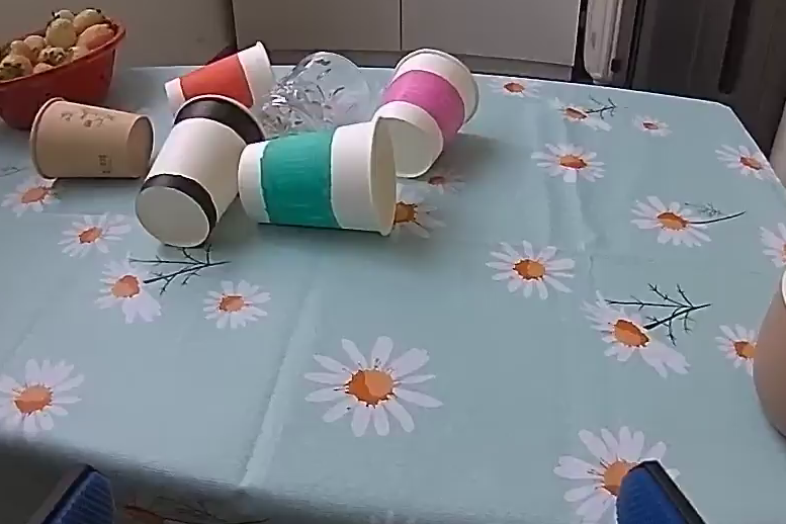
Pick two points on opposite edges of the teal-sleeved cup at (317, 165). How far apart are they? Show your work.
Actual size ≈ 5.9 cm
Opposite edges: (317, 132), (317, 226)
Size in the image = 226 − 132 = 94 px
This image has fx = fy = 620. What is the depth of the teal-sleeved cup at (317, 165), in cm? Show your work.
Distance = focal length × actual size ÷ size in the image = 620 × 5.9 ÷ 94 = 38.9 cm
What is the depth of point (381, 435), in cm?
28.9
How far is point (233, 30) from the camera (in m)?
1.774
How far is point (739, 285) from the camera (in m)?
0.358
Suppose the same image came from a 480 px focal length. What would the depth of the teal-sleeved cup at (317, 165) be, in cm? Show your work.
Distance = focal length × actual size ÷ size in the image = 480 × 5.9 ÷ 94 = 30.1 cm
